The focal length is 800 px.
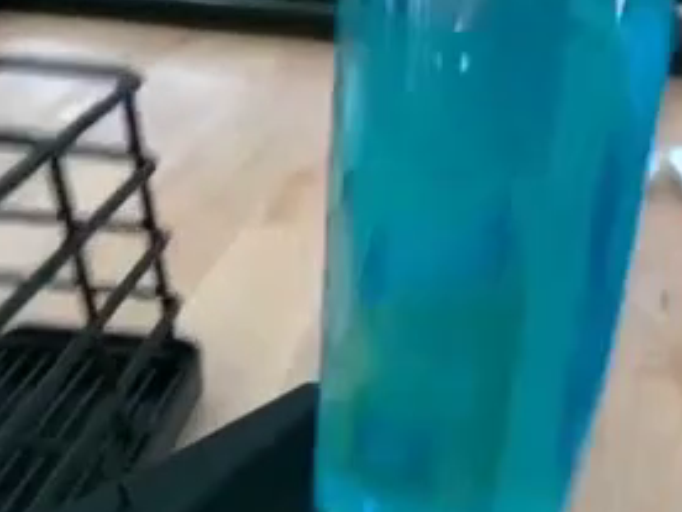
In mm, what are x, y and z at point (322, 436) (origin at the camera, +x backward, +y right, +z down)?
(-92, -2, 20)

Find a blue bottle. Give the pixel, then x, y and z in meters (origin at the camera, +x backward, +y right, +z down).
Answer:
(488, 213), at (-0.073, 0.014, -0.004)

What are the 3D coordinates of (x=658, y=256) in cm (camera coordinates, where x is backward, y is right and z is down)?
(-31.6, 13.2, 0.0)

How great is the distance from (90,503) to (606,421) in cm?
19.4

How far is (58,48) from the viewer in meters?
0.538

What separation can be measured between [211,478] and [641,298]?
0.247 metres

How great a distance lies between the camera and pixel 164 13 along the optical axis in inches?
22.79

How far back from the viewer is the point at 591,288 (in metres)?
0.077

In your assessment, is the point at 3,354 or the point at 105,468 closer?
the point at 105,468

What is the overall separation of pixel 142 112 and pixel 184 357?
236 mm

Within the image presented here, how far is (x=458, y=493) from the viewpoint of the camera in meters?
0.084

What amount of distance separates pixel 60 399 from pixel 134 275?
4.8 cm

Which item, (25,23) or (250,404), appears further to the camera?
(25,23)

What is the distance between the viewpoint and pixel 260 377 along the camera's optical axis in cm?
26.7

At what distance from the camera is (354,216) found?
81mm

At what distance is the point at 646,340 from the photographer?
270 mm

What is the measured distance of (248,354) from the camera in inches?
10.93

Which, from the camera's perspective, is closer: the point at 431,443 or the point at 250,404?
the point at 431,443
